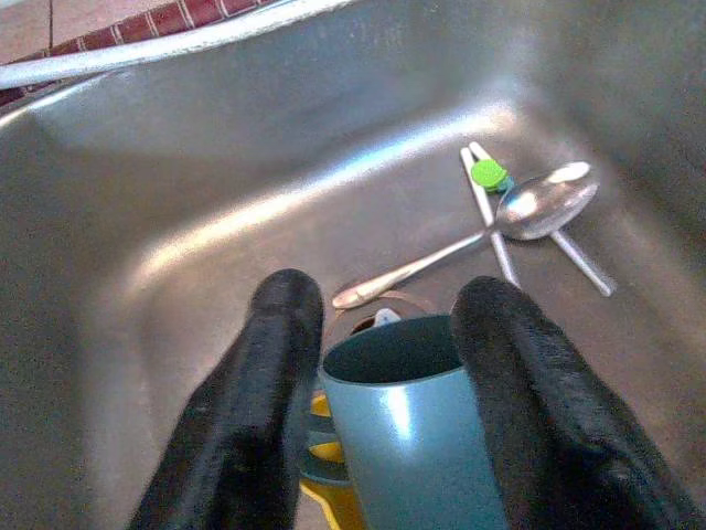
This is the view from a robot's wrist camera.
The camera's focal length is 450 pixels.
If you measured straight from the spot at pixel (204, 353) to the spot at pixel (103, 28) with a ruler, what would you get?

7.9 inches

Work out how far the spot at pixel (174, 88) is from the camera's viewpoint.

9.2 inches

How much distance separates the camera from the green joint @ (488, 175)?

12.3 inches

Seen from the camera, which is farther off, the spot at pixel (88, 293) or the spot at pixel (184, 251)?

the spot at pixel (184, 251)

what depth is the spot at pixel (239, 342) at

2.9 inches

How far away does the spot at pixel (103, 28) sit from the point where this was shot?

9.0 inches

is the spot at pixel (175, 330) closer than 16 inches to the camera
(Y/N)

Y

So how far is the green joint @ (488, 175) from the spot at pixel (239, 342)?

10.9 inches

